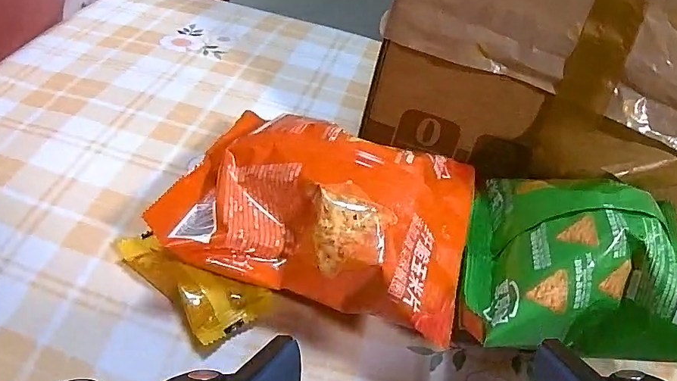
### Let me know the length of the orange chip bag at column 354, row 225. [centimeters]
12.8

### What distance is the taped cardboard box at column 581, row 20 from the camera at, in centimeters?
27.1

